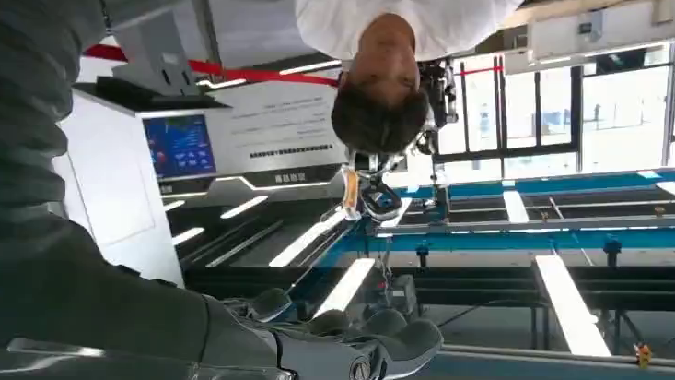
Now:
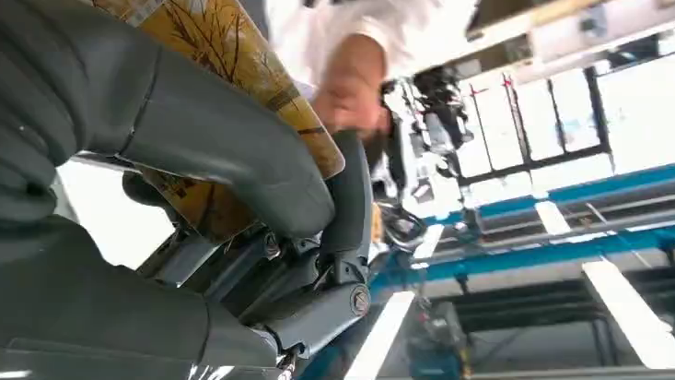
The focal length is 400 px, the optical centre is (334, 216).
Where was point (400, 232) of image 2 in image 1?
[373, 203]
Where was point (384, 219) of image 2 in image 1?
[361, 189]
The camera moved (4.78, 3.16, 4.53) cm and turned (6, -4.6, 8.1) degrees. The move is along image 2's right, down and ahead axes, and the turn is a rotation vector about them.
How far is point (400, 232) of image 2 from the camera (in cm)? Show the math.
Same point in image 1: (373, 203)
Lens distortion: small
Without the rotation = (373, 203) rotated by (-6, 4.6, -8.1) degrees = (406, 237)
Shift in x = 406 - 400 = 6 px, too small to triangulate
Depth by eye ≈ 214.3 cm
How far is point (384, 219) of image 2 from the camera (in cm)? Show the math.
Same point in image 1: (361, 189)
Lens distortion: small
Without the rotation = (361, 189) rotated by (-6, 4.6, -8.1) degrees = (392, 225)
Shift in x = 392 - 384 = 8 px, too small to triangulate
Depth by eye ≈ 213.8 cm
